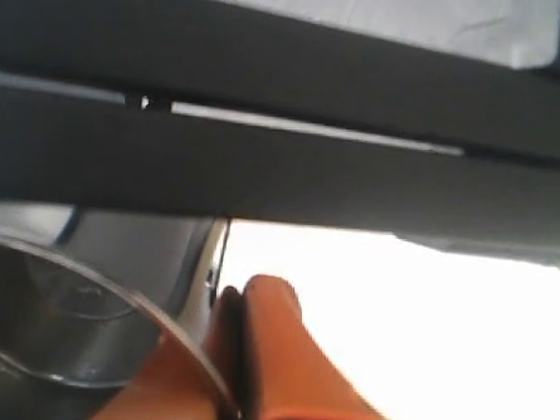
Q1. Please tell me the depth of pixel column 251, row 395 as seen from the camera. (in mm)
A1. about 85 mm

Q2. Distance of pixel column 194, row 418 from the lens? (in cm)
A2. about 7.3 cm

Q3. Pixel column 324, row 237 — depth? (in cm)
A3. about 47.0 cm

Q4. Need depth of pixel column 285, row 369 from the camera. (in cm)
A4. about 8.5 cm

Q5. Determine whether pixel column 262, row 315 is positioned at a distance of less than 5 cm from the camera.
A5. no

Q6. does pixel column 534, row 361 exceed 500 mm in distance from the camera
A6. no

